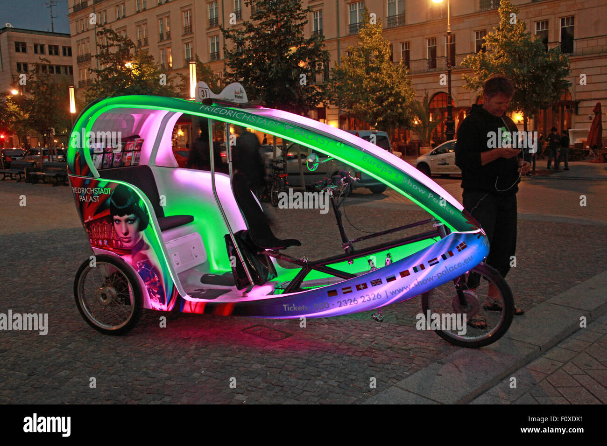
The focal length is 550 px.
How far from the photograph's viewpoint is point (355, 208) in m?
11.7

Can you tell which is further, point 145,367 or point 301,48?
point 301,48

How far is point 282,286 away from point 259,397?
112cm

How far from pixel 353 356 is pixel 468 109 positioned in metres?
32.1

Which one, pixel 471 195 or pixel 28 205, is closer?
pixel 471 195

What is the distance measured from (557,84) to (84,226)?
20.7m

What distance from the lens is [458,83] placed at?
35656mm

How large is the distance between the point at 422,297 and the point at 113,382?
2.24m

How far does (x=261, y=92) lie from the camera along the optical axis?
15.6 metres

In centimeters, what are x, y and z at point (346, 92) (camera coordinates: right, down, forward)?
(241, -735, 3106)

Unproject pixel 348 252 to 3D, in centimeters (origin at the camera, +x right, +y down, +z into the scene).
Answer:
(34, 22, 422)

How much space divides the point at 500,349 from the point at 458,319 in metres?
0.36

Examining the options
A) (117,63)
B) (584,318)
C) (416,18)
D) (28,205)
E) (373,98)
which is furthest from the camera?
(416,18)

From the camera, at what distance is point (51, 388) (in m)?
3.53

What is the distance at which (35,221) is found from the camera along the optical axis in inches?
436

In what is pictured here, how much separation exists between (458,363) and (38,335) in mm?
3304

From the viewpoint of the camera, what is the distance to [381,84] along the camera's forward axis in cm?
3105

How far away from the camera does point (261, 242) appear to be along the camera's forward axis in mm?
4336

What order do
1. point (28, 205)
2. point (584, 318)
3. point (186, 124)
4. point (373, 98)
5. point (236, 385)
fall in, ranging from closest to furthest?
point (236, 385) → point (584, 318) → point (186, 124) → point (28, 205) → point (373, 98)

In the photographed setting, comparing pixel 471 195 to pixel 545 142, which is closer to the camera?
pixel 471 195

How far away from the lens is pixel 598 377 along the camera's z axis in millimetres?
3508

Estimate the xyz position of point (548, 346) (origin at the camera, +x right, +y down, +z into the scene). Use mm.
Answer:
(1789, 906, 4027)

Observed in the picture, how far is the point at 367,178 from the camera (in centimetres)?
1295
